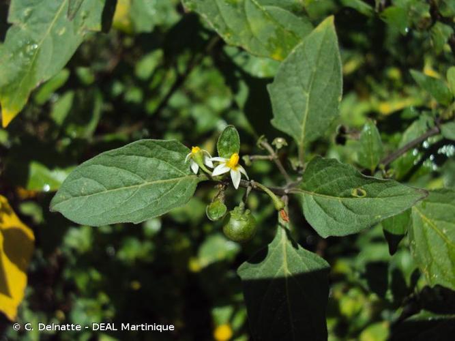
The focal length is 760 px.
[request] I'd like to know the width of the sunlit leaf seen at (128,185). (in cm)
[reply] 1.6cm.
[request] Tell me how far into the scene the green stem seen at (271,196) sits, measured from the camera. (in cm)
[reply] 15.8cm.
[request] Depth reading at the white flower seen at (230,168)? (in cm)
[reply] 16.2cm.
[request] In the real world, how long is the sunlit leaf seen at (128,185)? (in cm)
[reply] 3.0cm.
